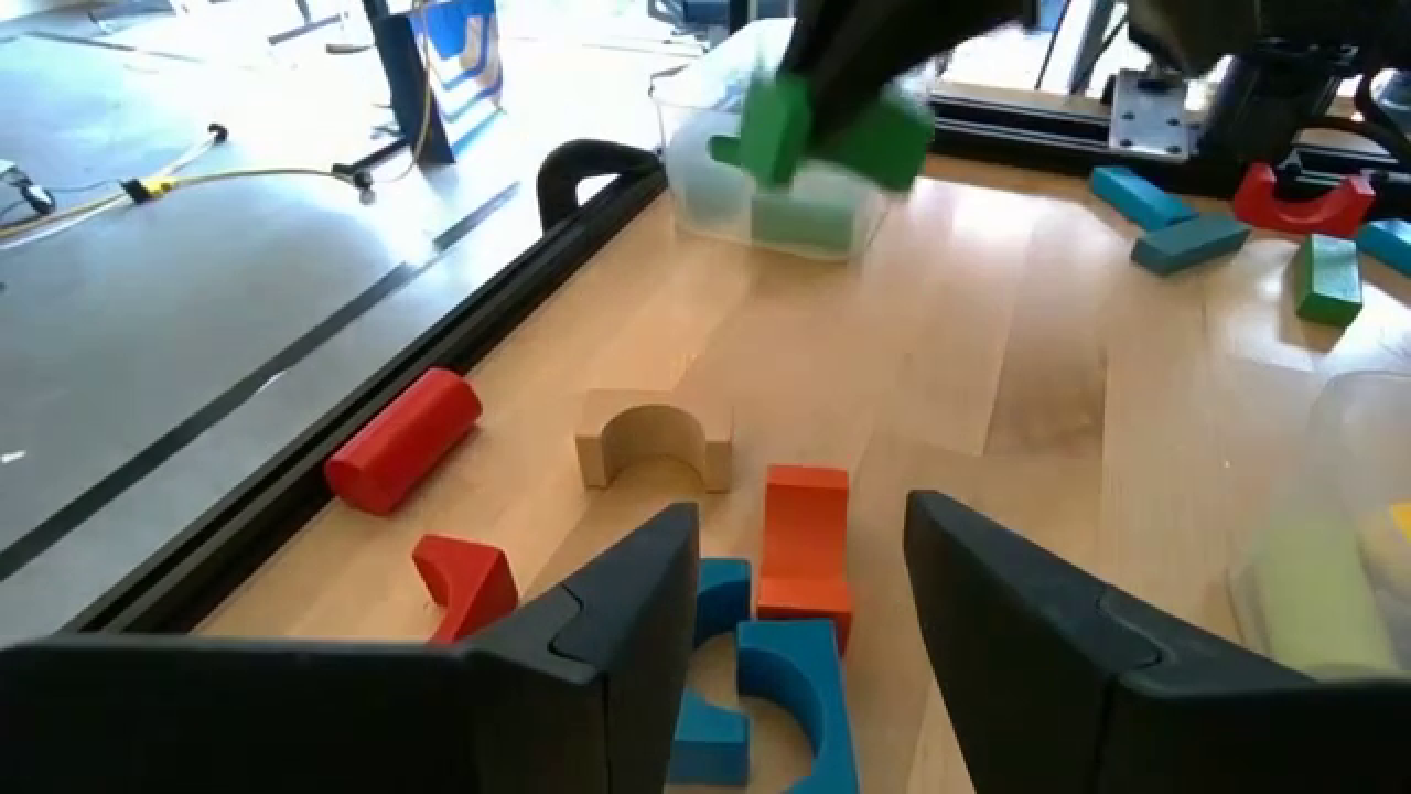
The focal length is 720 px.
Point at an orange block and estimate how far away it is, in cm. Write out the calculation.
Position in the image: (805, 488)
Opposite edges: (764, 553), (846, 561)
Apparent span = sqrt((846 - 764)^2 + (561 - 553)^2) = 82 px
Physical span: about 2.9 cm
Distance from the camera = focal length * physical span / apparent span = 720 * 2.9 / 82 = 25.5 cm
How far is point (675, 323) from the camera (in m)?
0.382
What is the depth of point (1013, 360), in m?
0.356
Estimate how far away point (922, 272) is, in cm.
41.8
